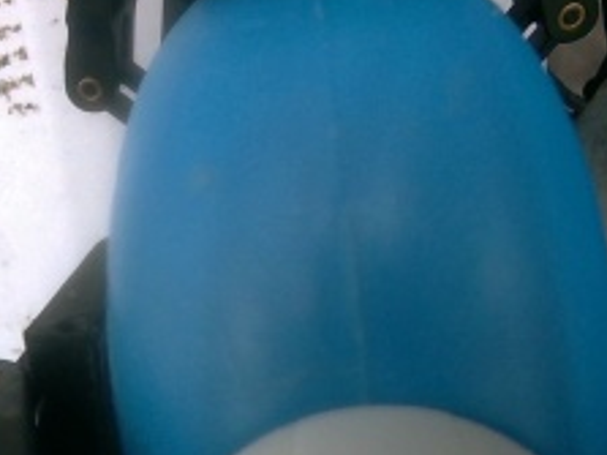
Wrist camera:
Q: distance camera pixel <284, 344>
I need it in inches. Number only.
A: 2.4
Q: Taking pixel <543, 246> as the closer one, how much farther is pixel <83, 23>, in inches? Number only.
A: 1.8
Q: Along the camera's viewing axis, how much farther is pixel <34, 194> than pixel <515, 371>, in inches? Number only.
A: 8.5
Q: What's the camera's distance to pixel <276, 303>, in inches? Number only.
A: 2.5
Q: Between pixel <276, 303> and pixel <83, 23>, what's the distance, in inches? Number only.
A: 3.1
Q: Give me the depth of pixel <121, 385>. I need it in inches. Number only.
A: 2.7
